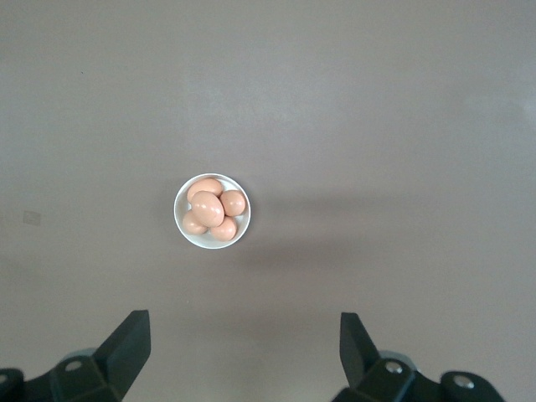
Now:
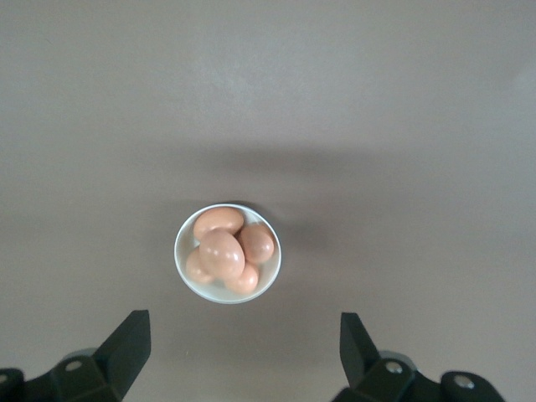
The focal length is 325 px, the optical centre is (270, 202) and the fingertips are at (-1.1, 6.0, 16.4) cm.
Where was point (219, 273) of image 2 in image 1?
[206, 223]
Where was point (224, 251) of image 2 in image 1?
[209, 206]
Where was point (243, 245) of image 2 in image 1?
[223, 203]
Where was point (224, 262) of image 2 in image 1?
[208, 213]
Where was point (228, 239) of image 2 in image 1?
[212, 197]
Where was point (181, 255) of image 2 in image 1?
[179, 213]
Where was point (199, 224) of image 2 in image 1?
[191, 189]
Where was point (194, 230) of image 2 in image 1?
[188, 195]
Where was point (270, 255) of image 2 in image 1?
[243, 209]
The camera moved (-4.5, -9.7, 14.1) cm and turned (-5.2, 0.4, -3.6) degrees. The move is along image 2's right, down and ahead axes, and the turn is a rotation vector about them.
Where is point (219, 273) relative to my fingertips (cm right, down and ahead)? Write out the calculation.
Match in image 1: (206, 223)
Lens distortion: small
With the camera's turn undone = (206, 223) rotated by (5.2, -0.4, 3.6) degrees = (203, 189)
Parallax in y = 189 - 273 = -84 px
Pixels from centre = 189 - 202 = -13 px
Depth = (focal length * move down - pixels from centre * move ahead) / parallax = (325 * (-9.7) - (-13) * 14.1) / (-84) = (-3152.5 - (-183.3)) / (-84) = -2969.2 / (-84) = 35.3 cm
Right of the camera = (x - centre x) * depth / focal length = (219 - 270) * 35.3 / 325 = -5.5 cm
Down from the camera = (y - centre y) * depth / focal length = (273 - 202) * 35.3 / 325 = 7.7 cm
From the fingertips = (right, down, depth) - fingertips = (-5.5, 7.7, 35.3) - (-1.1, 6.0, 16.4) = (-4.4, 1.7, 18.9) cm
Between the fingers? no
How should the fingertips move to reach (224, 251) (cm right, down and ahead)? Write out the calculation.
Match in image 1: (209, 206)
Lens distortion: small
With the camera's turn undone = (209, 206) rotated by (5.2, -0.4, 3.6) degrees = (207, 173)
Parallax in y = 173 - 251 = -78 px
Pixels from centre = 173 - 202 = -29 px
Depth = (focal length * move down - pixels from centre * move ahead) / parallax = (325 * (-9.7) - (-29) * 14.1) / (-78) = (-3152.5 - (-408.9)) / (-78) = -2743.6 / (-78) = 35.2 cm
Right of the camera = (x - centre x) * depth / focal length = (224 - 270) * 35.2 / 325 = -5.0 cm
Down from the camera = (y - centre y) * depth / focal length = (251 - 202) * 35.2 / 325 = 5.3 cm
From the fingertips = (right, down, depth) - fingertips = (-5.0, 5.3, 35.2) - (-1.1, 6.0, 16.4) = (-3.9, -0.7, 18.8) cm
Between the fingers? no
